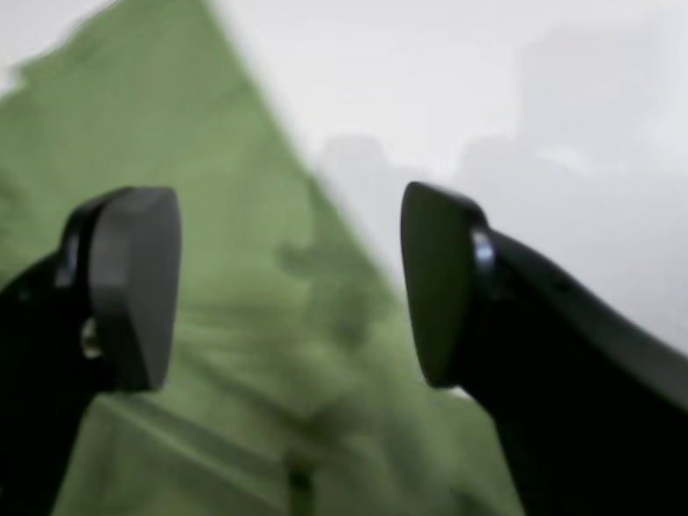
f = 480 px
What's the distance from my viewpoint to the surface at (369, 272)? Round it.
Its depth is about 21 centimetres.
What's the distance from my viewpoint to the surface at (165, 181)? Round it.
Its depth is about 22 centimetres.
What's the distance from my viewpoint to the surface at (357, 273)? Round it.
Its depth is about 21 centimetres.
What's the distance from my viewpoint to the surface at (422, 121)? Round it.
Its depth is about 21 centimetres.
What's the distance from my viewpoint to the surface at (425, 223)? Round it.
Its depth is about 10 centimetres.
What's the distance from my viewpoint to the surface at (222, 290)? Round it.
Its depth is about 22 centimetres.
